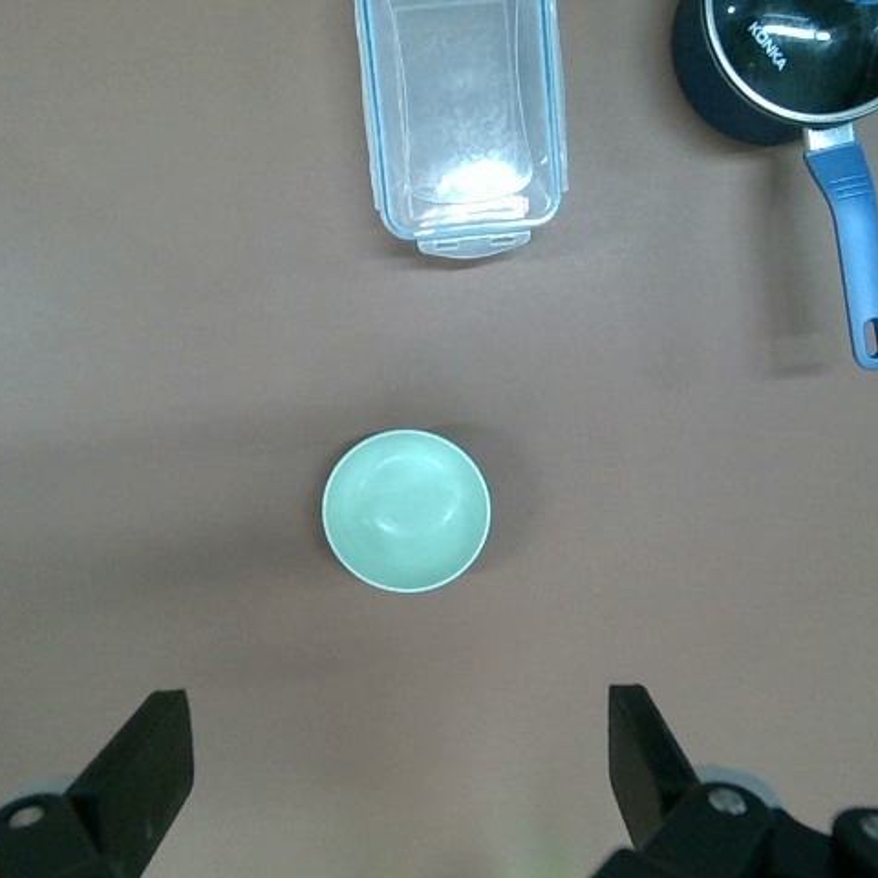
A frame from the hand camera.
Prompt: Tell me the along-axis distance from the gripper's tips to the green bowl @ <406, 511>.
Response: ~44.6 cm.

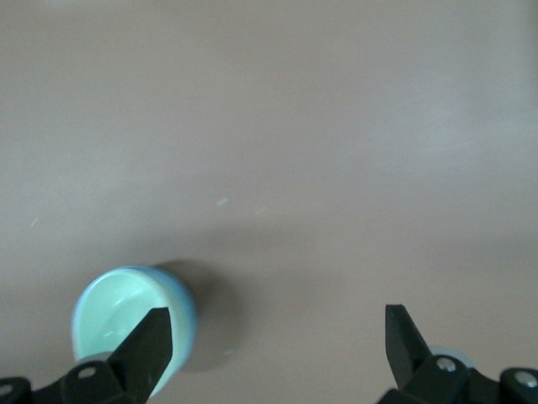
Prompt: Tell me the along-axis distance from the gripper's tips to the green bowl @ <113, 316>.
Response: ~21.9 cm.

